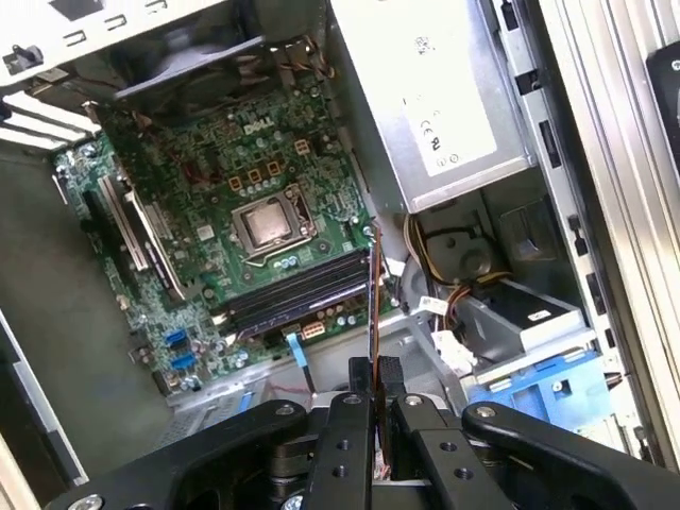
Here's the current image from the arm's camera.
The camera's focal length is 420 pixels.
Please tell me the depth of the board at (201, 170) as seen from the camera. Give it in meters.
Somewhere near 0.375 m.
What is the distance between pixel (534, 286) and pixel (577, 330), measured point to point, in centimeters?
Looks like 7.5 cm.
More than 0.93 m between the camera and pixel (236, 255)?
No
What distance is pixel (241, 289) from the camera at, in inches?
I'd say 15.3 in.
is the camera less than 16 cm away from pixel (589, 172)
No
